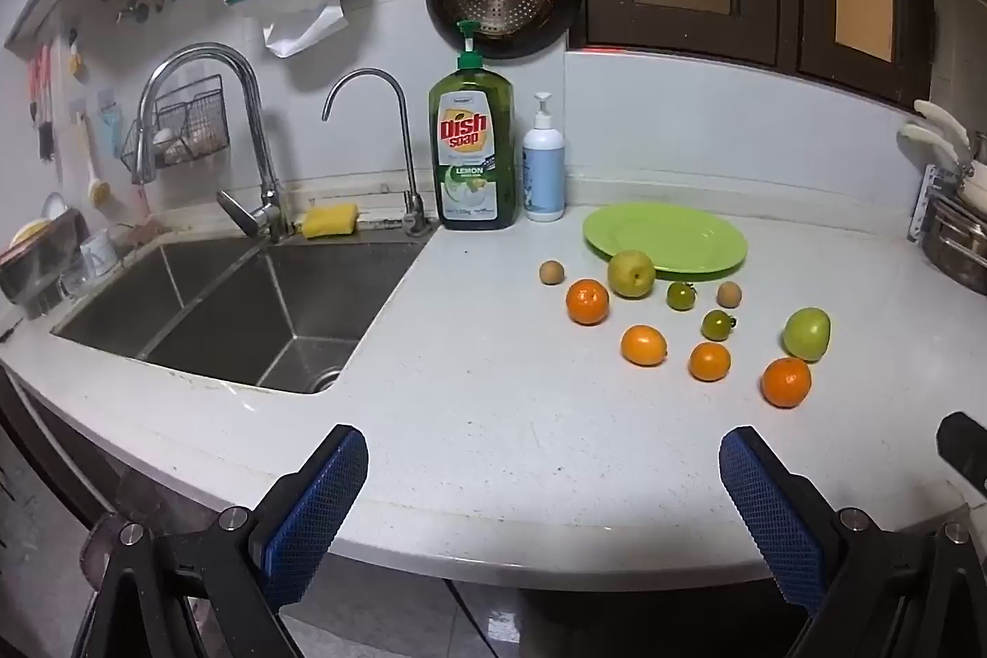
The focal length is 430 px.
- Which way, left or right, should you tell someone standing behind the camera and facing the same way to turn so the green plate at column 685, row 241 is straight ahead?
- Right
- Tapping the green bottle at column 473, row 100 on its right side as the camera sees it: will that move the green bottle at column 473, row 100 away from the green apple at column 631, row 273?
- Yes
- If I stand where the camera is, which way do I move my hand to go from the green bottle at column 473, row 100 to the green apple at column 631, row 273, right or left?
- Right
